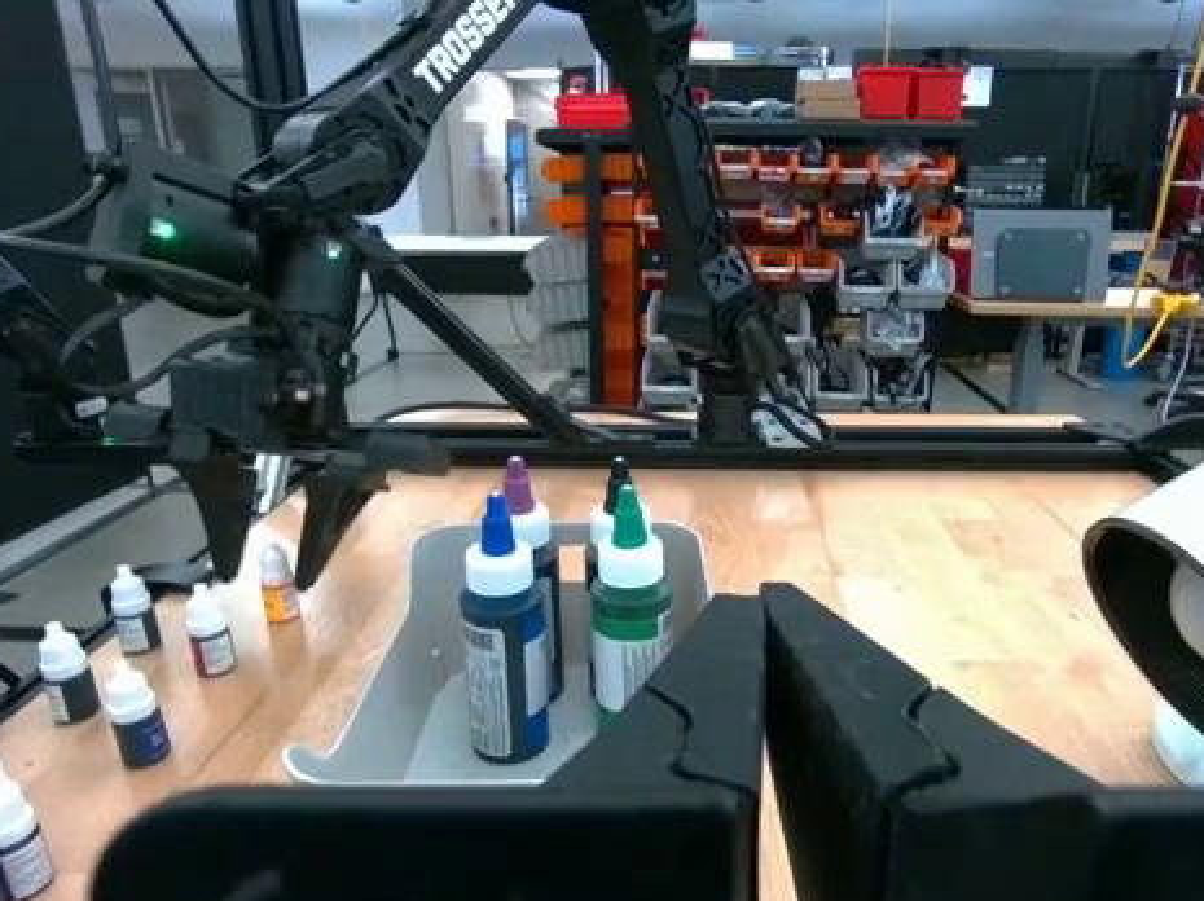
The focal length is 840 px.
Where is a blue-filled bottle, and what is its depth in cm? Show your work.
Location: (503, 612)
Endpoints: (496, 495), (512, 761)
Apparent size = sqrt((512 - 496)^2 + (761 - 495)^2) = 266 px
Physical size ≈ 11.5 cm
Distance from the camera = focal length * physical size / apparent size = 840 * 11.5 / 266 = 36.3 cm
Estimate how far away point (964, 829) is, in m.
0.048
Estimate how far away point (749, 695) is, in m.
0.074
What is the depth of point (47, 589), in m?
2.229
